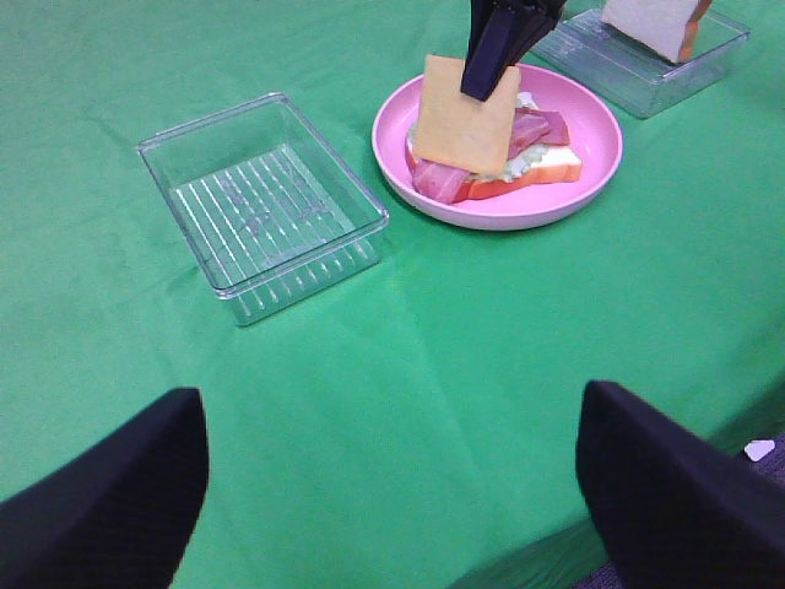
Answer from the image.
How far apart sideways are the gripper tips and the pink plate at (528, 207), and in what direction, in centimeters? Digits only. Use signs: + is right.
12
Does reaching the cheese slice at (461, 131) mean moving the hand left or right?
right
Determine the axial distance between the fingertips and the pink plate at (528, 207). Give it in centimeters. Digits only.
38
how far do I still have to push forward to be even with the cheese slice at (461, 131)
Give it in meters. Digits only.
0.38
